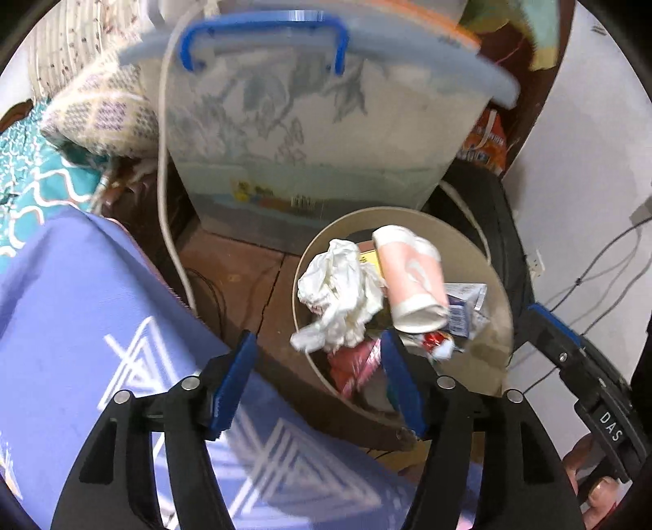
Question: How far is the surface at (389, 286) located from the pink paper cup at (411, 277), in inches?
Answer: 0.8 in

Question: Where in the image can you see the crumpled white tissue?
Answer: (342, 294)

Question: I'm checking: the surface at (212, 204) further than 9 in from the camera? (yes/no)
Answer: yes

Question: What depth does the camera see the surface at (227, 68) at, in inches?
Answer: 6.7 in

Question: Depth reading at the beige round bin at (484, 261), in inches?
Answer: 8.9 in

